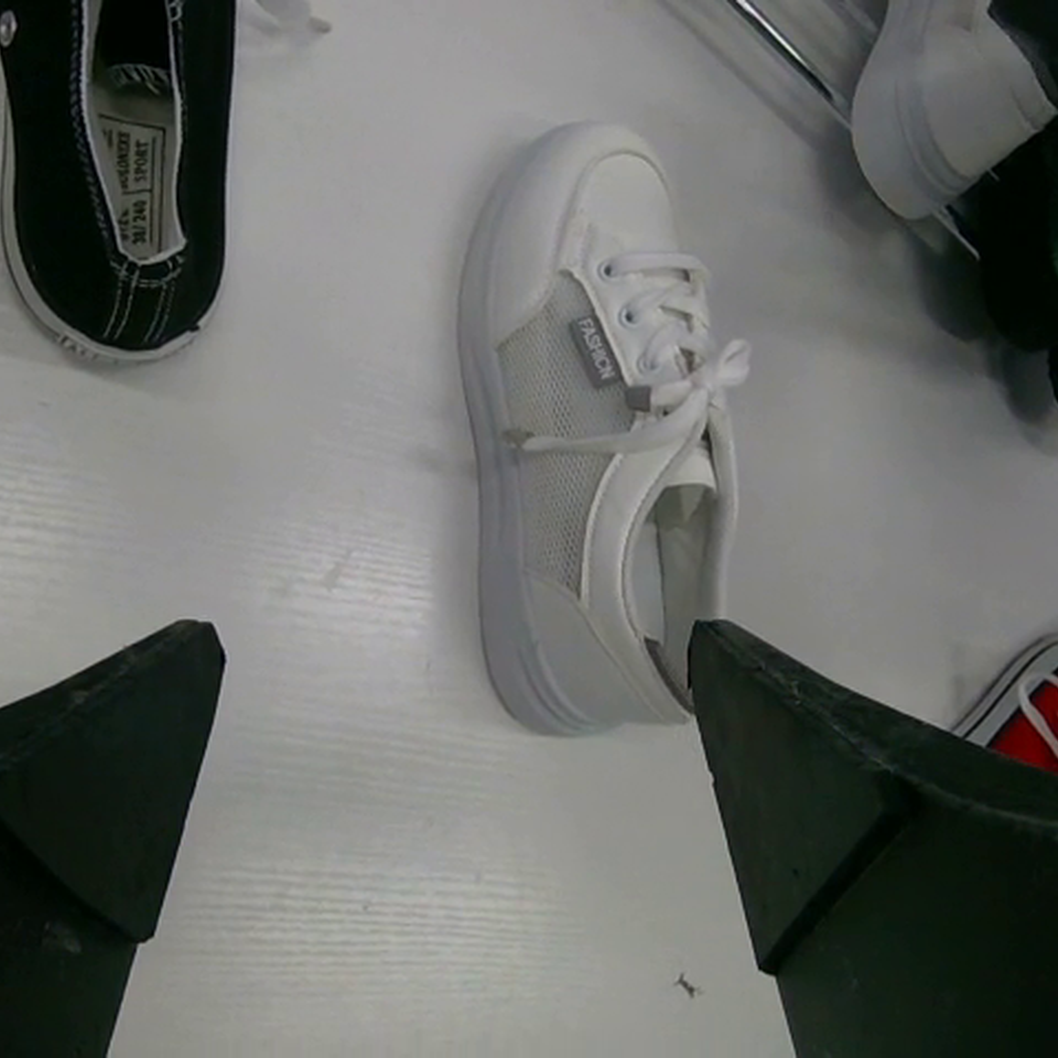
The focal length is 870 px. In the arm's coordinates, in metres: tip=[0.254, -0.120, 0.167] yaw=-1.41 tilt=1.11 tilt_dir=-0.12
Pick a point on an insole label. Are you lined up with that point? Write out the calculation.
Insole label: pixel (139, 157)
Spot straight below the gripper: (235, 655)
Gap right in the image ≈ -0.044 m
Gap up in the image ≈ 0.138 m
Image right, in the arm's axes = (cos(yaw), sin(yaw)) = (cos(-1.41), sin(-1.41)) = (0.160, -0.987)
Image up, in the arm's axes = (-sin(yaw), cos(yaw)) = (0.987, 0.160)
Move = gap right · image right + gap up · image up = -0.044 · (0.160, -0.987) + 0.138 · (0.987, 0.160) = (0.129, 0.066) m
Goal = tip + move = (0.254, -0.120) + (0.129, 0.066) = (0.383, -0.054) m
Length of the move = √(0.129² + 0.066²) = 0.145 m
Lined up (within 0.02 m)? 0.145 ≥ 0.02, so no
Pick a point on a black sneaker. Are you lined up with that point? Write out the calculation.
Black sneaker: pixel (60, 232)
Spot straight below the gripper: (235, 655)
Gap right in the image ≈ -0.062 m
Gap up in the image ≈ 0.109 m
Image right, in the arm's axes = (cos(yaw), sin(yaw)) = (cos(-1.41), sin(-1.41)) = (0.160, -0.987)
Image up, in the arm's axes = (-sin(yaw), cos(yaw)) = (0.987, 0.160)
Move = gap right · image right + gap up · image up = -0.062 · (0.160, -0.987) + 0.109 · (0.987, 0.160) = (0.098, 0.079) m
Goal = tip + move = (0.254, -0.120) + (0.098, 0.079) = (0.352, -0.041) m
Length of the move = √(0.098² + 0.079²) = 0.126 m
Lined up (within 0.02 m)? 0.126 ≥ 0.02, so no
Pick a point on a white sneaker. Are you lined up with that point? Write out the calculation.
White sneaker: pixel (554, 519)
Spot straight below the gripper: (235, 655)
Gap right in the image ≈ 0.097 m
Gap up in the image ≈ 0.046 m
Image right, in the arm's axes = (cos(yaw), sin(yaw)) = (cos(-1.41), sin(-1.41)) = (0.160, -0.987)
Image up, in the arm's axes = (-sin(yaw), cos(yaw)) = (0.987, 0.160)
Move = gap right · image right + gap up · image up = 0.097 · (0.160, -0.987) + 0.046 · (0.987, 0.160) = (0.061, -0.088) m
Goal = tip + move = (0.254, -0.120) + (0.061, -0.088) = (0.315, -0.208) m
Length of the move = √(0.061² + (-0.088)²) = 0.107 m
Lined up (within 0.02 m)? 0.107 ≥ 0.02, so no
